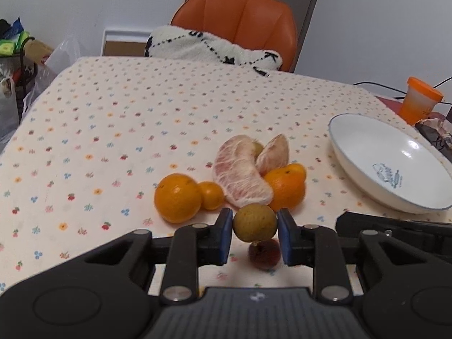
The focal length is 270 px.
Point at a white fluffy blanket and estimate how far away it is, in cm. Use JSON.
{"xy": [216, 49], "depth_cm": 84.6}
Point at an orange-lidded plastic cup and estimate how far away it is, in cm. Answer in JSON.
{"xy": [420, 101], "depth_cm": 54.2}
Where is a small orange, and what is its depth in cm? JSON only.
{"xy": [211, 195], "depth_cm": 21.4}
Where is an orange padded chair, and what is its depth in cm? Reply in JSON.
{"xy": [238, 21], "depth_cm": 93.6}
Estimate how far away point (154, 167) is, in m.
0.245
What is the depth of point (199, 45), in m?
0.821
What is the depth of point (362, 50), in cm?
129.9
